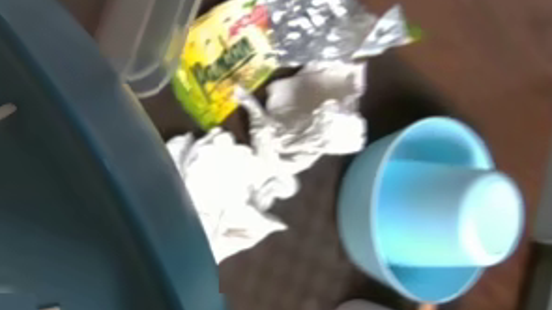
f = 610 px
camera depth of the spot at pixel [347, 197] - 39.6 centimeters
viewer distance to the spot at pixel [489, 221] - 36.5 centimeters
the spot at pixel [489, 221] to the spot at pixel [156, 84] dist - 22.3 centimeters
